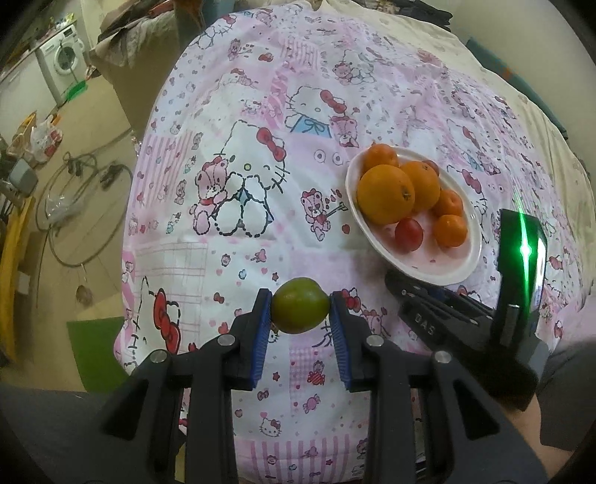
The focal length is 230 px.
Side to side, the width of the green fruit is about 3.2 cm.
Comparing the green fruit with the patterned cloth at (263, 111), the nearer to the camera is the green fruit.
